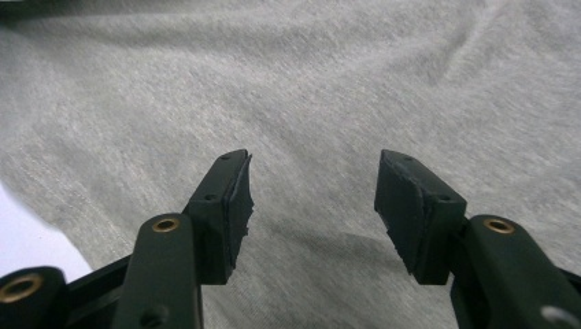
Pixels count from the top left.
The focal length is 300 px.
1. How far away from the viewer does the surface at (343, 147) sit, in cm? Answer in JSON.
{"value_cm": 15.4}
2. Which object lies further away from the lens, the surface at (358, 113) or the surface at (358, 30)? Answer in JSON.
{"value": "surface at (358, 30)"}
3. Measure the straight-line distance from the surface at (17, 206) to the surface at (358, 30). Use cm. Answer in JSON.
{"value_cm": 22.0}
4. distance camera the surface at (17, 206)
Use cm. Answer in JSON.
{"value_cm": 14.7}
5. Let me know the depth of the surface at (166, 178). Use cm. Answer in JSON.
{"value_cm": 15.0}
6. Estimate how far the surface at (166, 178) lies from the surface at (358, 113) in the physical scene. Use cm. Answer in JSON.
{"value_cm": 10.8}
